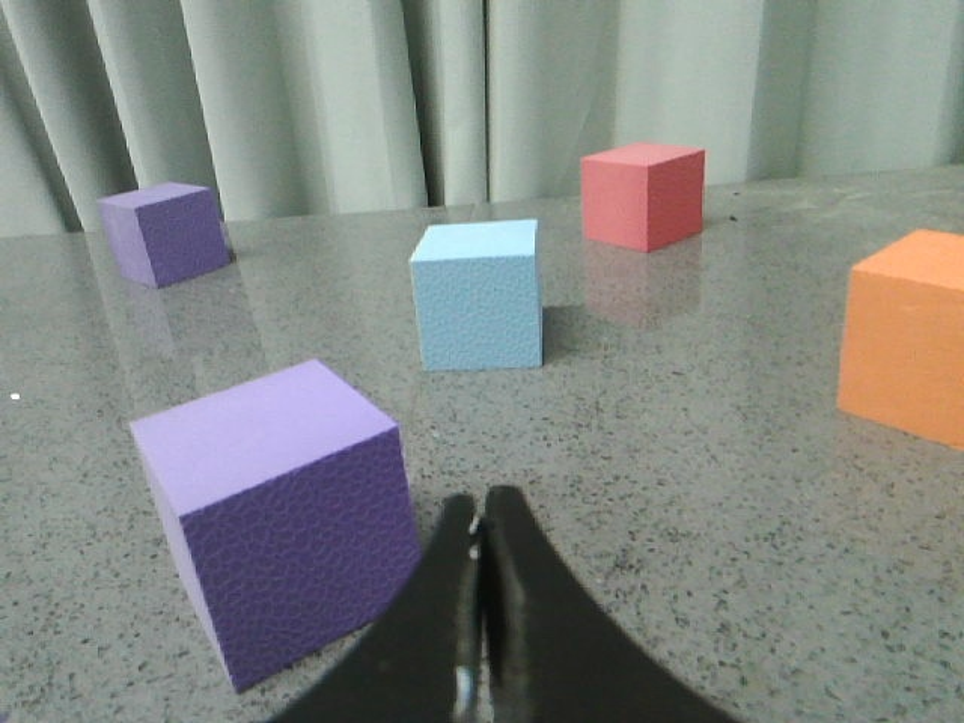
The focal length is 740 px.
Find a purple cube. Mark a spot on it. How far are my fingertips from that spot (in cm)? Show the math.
Where the fingertips would meet: at (496, 547), depth ~ 11.7 cm
Purple cube: at (276, 473), depth ~ 19.2 cm
Forward = object depth - fingertip depth = 19.2 - 11.7 = 7.5 cm
Right of the fingertips ~ -5.5 cm
Down from the fingertips ~ 0.2 cm
Total distance = sqrt(forward**2 + right**2 + down**2) = sqrt(7.5**2 + (-5.5)**2 + 0.2**2) = 9.3 cm
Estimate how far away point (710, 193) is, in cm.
63.9
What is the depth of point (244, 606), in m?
0.197
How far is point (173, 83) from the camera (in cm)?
69.6
